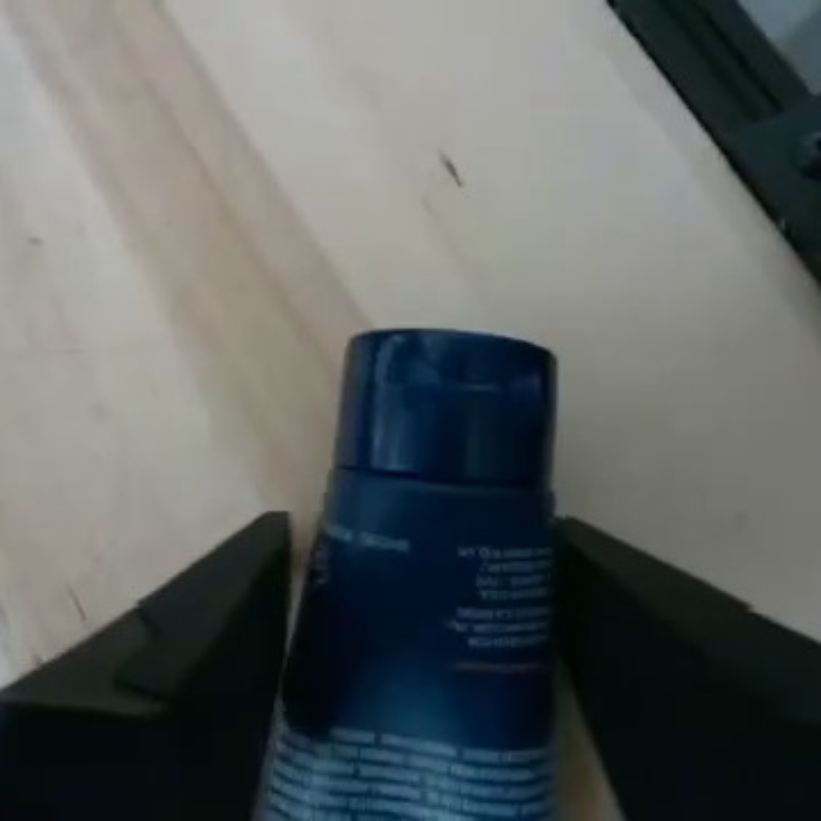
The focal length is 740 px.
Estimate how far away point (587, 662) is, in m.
0.09
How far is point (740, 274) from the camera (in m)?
0.12
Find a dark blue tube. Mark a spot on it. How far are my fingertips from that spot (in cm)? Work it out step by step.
Where the fingertips would meet: pixel (421, 547), depth ≈ 11.0 cm
Dark blue tube: pixel (416, 730), depth ≈ 8.1 cm
Forward = object depth − fingertip depth = 8.1 − 11.0 = -2.9 cm
Right of the fingertips ≈ -0.3 cm
Down from the fingertips ≈ 1.5 cm
Total distance = √(forward² + right² + down²) = √((-2.9)² + (-0.3)² + 1.5²) = 3.3 cm
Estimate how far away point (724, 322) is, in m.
0.12
